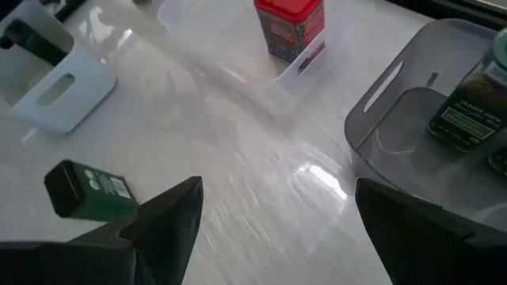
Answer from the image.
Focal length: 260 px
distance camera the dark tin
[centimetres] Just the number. 24.8
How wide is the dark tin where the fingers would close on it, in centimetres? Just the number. 5.5
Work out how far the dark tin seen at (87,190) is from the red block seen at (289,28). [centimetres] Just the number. 25.9
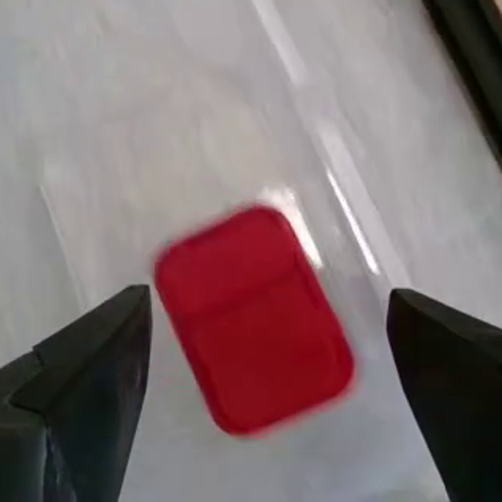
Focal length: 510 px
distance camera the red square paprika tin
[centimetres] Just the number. 15.3
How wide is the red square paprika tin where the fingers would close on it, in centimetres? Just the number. 4.5
